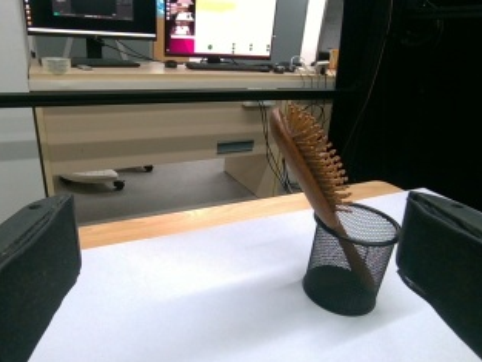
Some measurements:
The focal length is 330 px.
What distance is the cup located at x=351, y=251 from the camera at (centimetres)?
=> The camera is 33.1 cm from the cup located at x=351, y=251.
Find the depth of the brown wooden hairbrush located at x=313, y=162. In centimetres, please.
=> About 30.4 cm.
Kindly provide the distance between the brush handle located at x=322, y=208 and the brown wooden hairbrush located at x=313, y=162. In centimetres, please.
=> Roughly 4.9 cm.
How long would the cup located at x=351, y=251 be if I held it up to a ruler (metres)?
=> 0.126 m end to end.
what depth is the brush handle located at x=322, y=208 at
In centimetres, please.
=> Estimated at 32.1 cm.
